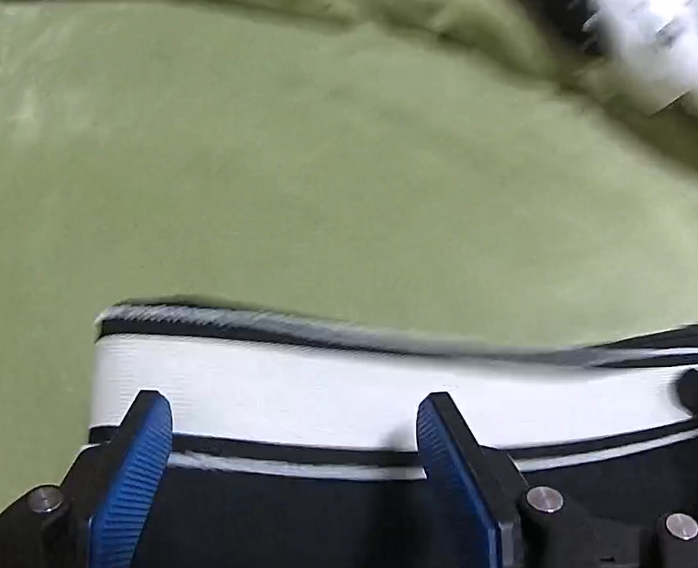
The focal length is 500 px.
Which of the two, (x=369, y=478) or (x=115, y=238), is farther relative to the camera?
(x=115, y=238)

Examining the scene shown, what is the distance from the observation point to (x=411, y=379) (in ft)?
0.502

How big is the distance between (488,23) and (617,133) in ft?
0.753

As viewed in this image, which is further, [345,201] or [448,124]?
[448,124]

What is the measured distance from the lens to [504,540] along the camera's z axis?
7.1cm

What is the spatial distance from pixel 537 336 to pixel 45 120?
1.092ft

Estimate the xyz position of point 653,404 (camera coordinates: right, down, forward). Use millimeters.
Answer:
(126, 49, 174)

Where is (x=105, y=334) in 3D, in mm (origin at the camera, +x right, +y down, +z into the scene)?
(-73, 16, 138)

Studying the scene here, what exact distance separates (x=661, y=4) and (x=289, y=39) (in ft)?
1.644

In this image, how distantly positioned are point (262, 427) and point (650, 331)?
0.292m

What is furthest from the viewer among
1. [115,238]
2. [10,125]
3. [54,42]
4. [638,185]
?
[638,185]

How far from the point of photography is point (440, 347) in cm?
16.2

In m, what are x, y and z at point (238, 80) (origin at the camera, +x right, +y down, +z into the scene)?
(-0.085, -0.161, 0.365)

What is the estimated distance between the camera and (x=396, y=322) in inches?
9.47

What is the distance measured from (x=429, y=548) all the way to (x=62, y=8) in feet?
1.820

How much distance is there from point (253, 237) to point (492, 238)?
6.09 inches

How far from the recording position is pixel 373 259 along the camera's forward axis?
0.266 m

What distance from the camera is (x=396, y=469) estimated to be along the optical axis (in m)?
0.137

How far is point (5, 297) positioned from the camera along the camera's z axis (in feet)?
0.598

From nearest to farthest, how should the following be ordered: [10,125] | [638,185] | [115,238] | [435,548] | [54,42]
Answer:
[435,548] → [115,238] → [10,125] → [54,42] → [638,185]

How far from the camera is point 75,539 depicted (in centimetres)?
6.3

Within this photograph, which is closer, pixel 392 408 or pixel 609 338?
pixel 392 408

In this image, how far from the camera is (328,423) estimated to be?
0.457ft
